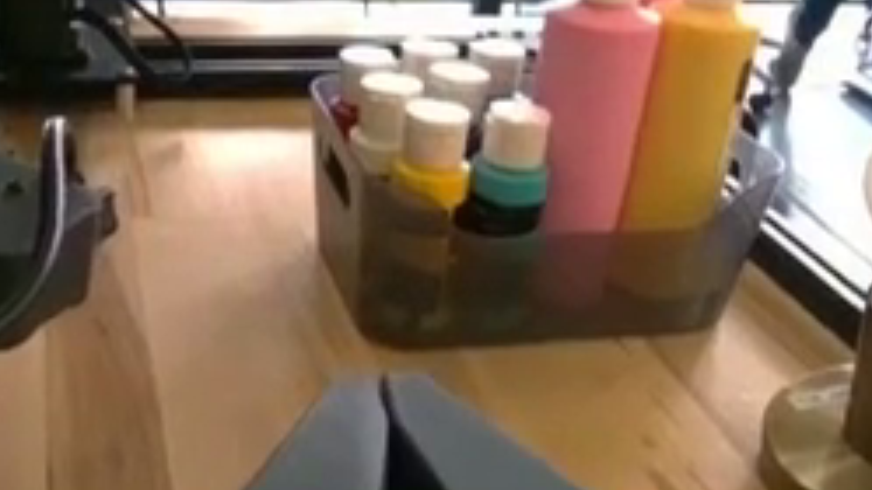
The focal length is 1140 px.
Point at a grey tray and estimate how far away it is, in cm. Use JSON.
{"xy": [551, 292], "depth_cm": 49.9}
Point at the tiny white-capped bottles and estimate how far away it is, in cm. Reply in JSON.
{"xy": [425, 134], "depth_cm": 46.9}
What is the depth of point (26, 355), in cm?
47.9
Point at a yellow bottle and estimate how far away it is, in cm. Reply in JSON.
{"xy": [698, 78], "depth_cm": 49.0}
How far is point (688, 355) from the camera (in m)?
0.510
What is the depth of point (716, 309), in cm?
52.5
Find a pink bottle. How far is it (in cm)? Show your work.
Position in the image: (600, 82)
Opposite edges: (532, 74), (642, 96)
Size in pixels = sqrt((642 - 532)^2 + (96 - 74)^2) = 112 px
True size ≈ 4.7 cm
Depth = focal length * true size / size in pixels = 1140 * 4.7 / 112 = 47.8 cm
